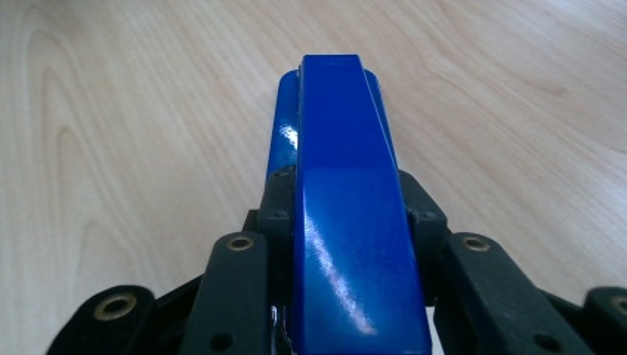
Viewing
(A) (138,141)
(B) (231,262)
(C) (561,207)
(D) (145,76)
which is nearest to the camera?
(B) (231,262)

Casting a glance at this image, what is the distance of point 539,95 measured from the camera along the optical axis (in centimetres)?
16.1

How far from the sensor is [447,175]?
0.141 metres

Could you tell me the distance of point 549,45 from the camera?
0.178 meters

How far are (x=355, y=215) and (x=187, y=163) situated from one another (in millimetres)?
101

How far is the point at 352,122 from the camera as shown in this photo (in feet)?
0.312

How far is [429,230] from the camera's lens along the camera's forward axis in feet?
0.243

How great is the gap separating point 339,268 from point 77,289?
0.113 meters

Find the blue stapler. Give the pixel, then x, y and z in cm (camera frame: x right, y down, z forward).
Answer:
(348, 215), at (0.8, 0.9, 7.5)

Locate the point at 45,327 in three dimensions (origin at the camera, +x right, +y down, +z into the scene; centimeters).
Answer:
(-9.7, 5.5, 11.6)

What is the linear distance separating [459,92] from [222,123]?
12.0 centimetres

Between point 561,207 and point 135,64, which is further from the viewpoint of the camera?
point 135,64

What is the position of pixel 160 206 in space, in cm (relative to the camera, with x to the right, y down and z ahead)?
(-6.5, 1.3, 13.8)

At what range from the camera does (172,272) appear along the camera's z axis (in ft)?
0.406

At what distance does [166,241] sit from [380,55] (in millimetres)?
143

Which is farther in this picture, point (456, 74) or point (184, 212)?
point (456, 74)

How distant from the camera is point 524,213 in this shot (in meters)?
0.131

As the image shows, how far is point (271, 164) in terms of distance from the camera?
5.24 inches
